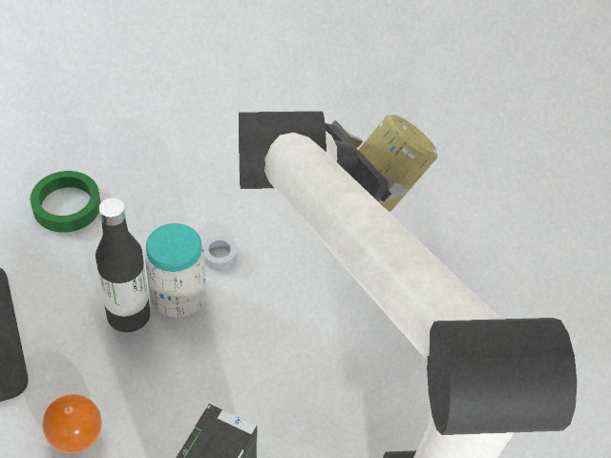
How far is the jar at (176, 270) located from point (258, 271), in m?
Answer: about 0.17 m
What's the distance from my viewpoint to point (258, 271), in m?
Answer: about 1.47 m
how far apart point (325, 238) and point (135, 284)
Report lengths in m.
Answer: about 0.42 m
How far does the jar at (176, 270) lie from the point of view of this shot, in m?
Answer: about 1.32 m
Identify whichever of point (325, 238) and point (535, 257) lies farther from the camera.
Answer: point (535, 257)
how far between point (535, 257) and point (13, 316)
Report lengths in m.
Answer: about 0.75 m
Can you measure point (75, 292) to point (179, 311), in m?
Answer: about 0.16 m
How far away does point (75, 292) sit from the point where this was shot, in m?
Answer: about 1.43 m
